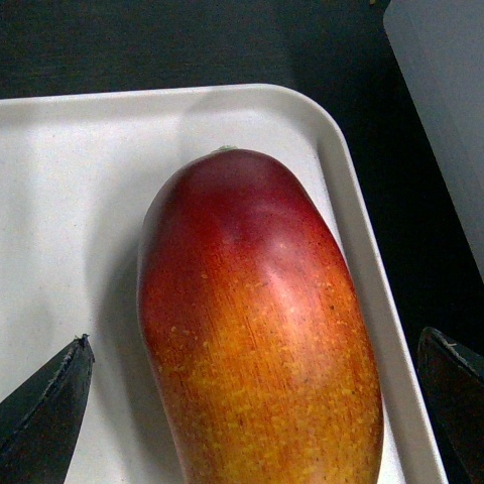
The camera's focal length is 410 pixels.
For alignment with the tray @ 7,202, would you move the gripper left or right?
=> left
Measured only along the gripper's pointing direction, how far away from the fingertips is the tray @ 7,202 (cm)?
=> about 7.0 centimeters
